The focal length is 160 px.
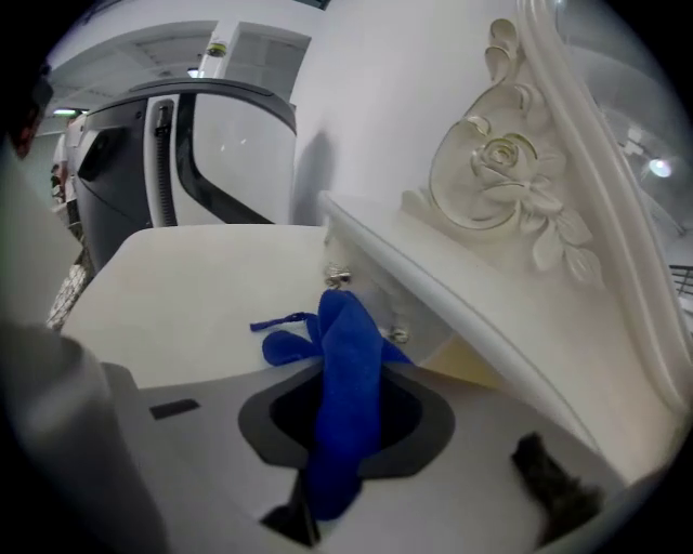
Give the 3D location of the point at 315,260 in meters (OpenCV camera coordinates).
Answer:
(-0.046, -0.022, 0.226)

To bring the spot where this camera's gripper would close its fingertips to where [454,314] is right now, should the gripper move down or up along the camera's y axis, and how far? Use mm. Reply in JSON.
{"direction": "up", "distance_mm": 37}

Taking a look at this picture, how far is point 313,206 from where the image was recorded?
1.915ft

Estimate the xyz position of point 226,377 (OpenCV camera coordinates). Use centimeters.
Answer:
(-8.3, 6.9, 8.6)

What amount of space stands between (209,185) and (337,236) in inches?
14.12

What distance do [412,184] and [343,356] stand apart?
0.272 metres

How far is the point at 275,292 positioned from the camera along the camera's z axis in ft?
0.526

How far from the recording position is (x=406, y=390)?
63 mm

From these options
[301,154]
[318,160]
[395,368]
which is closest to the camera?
[395,368]

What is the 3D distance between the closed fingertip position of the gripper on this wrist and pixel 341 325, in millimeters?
28

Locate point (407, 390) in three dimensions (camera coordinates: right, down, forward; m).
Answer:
(0.027, 0.052, 0.063)

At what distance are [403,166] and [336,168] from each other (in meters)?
0.268

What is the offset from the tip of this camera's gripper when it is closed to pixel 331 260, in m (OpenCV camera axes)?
(-0.009, -0.068, 0.050)

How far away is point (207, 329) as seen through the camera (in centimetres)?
10.5

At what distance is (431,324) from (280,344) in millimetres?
104

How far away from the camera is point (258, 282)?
0.163 m

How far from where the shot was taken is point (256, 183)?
34.9cm

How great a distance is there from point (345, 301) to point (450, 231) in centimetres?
15.1

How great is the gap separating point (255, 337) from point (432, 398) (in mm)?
127

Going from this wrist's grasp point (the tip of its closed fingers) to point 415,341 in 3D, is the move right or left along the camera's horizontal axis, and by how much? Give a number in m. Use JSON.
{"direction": "right", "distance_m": 0.050}

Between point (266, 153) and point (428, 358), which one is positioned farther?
point (266, 153)

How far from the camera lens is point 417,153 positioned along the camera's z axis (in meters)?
0.220

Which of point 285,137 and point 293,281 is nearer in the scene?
point 293,281

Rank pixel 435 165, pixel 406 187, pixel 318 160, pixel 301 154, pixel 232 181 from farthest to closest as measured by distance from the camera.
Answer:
pixel 301 154 → pixel 318 160 → pixel 232 181 → pixel 406 187 → pixel 435 165

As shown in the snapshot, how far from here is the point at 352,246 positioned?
127mm

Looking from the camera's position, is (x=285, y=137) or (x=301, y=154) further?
(x=301, y=154)

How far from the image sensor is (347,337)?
8.8 cm
